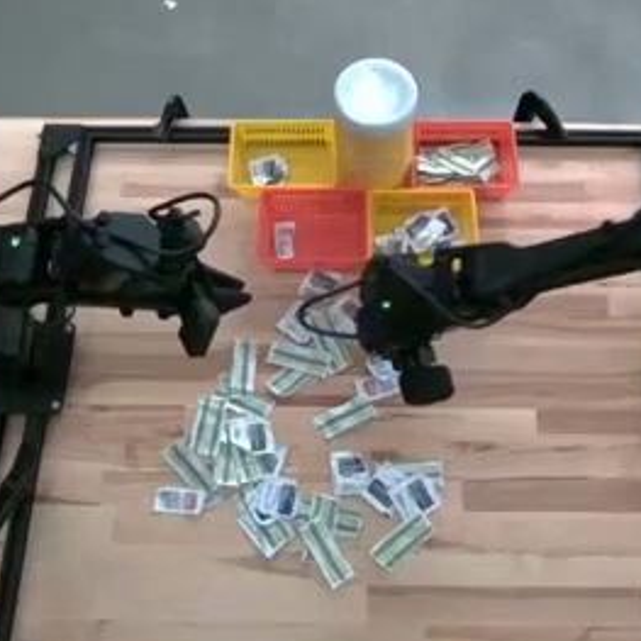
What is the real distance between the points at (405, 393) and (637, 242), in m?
0.35
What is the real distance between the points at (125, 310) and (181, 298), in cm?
5.8
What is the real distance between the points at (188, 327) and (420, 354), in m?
0.31
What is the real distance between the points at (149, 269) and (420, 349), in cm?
34.9
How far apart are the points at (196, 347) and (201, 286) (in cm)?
7.2
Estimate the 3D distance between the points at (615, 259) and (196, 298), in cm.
40.9
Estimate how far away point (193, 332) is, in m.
0.78
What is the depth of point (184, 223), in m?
0.79
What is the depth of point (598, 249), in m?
0.73
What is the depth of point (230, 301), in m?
0.86
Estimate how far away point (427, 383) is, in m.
0.94
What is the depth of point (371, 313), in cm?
91.9
